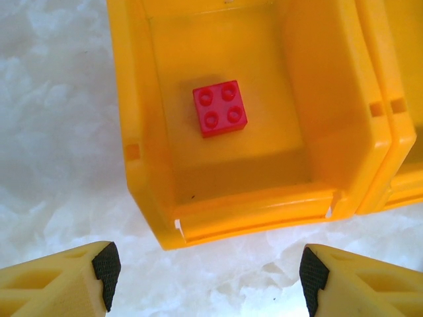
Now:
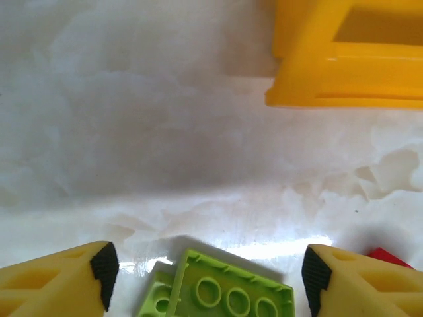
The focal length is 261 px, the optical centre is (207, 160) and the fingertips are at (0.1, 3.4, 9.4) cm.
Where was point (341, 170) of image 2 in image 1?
[251, 269]
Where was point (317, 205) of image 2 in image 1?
[240, 300]
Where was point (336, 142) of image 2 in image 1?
[241, 249]
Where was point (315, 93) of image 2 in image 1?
[186, 238]
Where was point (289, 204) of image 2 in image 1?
[217, 303]
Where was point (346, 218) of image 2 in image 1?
[267, 306]
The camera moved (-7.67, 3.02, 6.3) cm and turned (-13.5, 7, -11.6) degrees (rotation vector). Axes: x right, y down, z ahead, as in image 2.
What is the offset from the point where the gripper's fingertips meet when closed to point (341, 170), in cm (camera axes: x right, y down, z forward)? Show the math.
Same point in image 1: (251, 269)
Lens distortion: small
Corrected for the turn = (251, 269) rotated by (13.5, -7, 11.6) degrees = (202, 205)
Parallax in x = 202 − 341 = -139 px
Pixels from centre = 202 − 207 = -5 px
Depth = (focal length × move right − pixels from centre × move ahead) ÷ parallax = (261 × (-7.67) − (-5) × 6.3) ÷ (-139) = (-2001.87 − (-31.5)) ÷ (-139) = -1970.37 ÷ (-139) = 14.2 cm
Right of the camera = (x − centre x) × depth ÷ focal length = (341 − 207) × 14.2 ÷ 261 = 7.3 cm
Down from the camera = (y − centre y) × depth ÷ focal length = (170 − 160) × 14.2 ÷ 261 = 0.5 cm
From the fingertips = (right, down, depth) − fingertips = (7.3, 0.5, 14.2) − (0.1, 3.4, 9.4) = (7.2, -2.9, 4.8) cm
Between the fingers? no
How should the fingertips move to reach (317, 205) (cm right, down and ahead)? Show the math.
Same point in image 1: (240, 300)
Lens distortion: small
Corrected for the turn = (240, 300) rotated by (13.5, -7, 11.6) degrees = (186, 229)
Parallax in x = 186 − 317 = -131 px
Pixels from centre = 186 − 207 = -21 px
Depth = (focal length × move right − pixels from centre × move ahead) ÷ parallax = (261 × (-7.67) − (-21) × 6.3) ÷ (-131) = (-2001.87 − (-132.3)) ÷ (-131) = -1869.57 ÷ (-131) = 14.3 cm
Right of the camera = (x − centre x) × depth ÷ focal length = (317 − 207) × 14.3 ÷ 261 = 6.0 cm
Down from the camera = (y − centre y) × depth ÷ focal length = (205 − 160) × 14.3 ÷ 261 = 2.5 cm
From the fingertips = (right, down, depth) − fingertips = (6.0, 2.5, 14.3) − (0.1, 3.4, 9.4) = (5.9, -0.9, 4.9) cm
Between the fingers? no
